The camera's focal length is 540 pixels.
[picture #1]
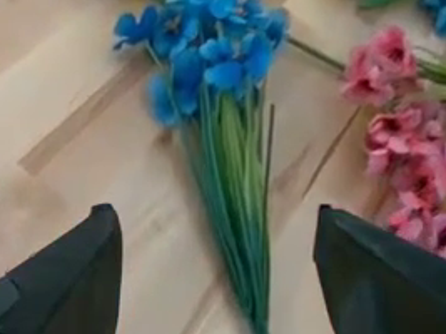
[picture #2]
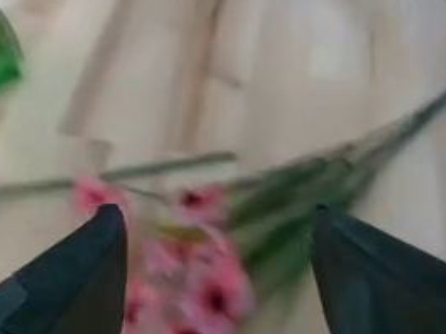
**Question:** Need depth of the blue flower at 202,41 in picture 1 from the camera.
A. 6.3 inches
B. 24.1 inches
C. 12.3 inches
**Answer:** C

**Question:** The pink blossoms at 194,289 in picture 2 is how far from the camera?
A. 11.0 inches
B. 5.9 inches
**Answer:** A

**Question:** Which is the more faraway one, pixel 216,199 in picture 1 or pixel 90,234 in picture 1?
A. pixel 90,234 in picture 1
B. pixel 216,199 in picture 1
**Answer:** B

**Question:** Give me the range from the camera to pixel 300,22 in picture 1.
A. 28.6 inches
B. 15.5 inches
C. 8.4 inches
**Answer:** B

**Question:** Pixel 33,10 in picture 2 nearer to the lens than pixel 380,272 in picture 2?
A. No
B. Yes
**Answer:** A

